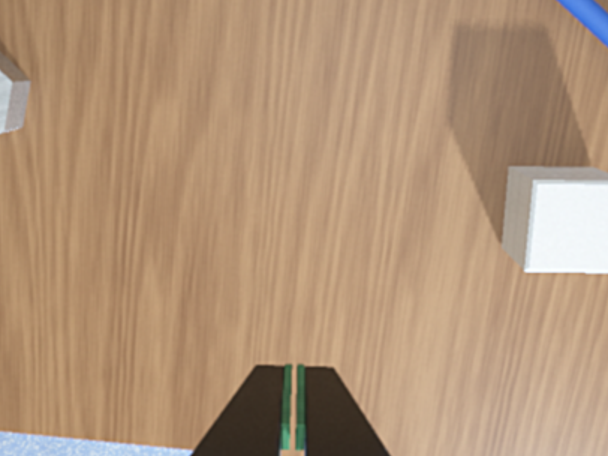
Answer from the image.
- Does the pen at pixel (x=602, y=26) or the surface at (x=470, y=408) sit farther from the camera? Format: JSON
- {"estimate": "surface at (x=470, y=408)"}
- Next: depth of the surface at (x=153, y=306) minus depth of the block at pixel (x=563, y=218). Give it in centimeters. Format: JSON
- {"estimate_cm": 5}
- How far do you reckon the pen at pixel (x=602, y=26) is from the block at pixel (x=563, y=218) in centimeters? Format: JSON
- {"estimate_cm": 7}
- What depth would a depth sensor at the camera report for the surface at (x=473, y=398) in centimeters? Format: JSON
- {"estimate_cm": 29}
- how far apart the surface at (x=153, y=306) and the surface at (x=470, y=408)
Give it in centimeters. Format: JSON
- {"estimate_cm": 14}
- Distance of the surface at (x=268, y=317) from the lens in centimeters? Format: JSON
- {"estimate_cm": 28}
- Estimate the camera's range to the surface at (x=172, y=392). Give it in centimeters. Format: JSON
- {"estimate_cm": 29}
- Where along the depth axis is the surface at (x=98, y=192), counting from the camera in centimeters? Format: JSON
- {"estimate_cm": 27}
